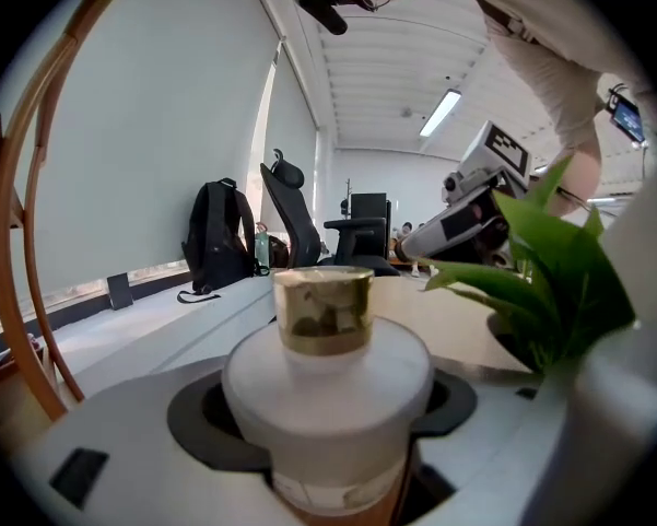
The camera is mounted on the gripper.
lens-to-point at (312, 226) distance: 1.172m
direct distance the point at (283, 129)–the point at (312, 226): 1.194m
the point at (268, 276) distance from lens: 0.934m
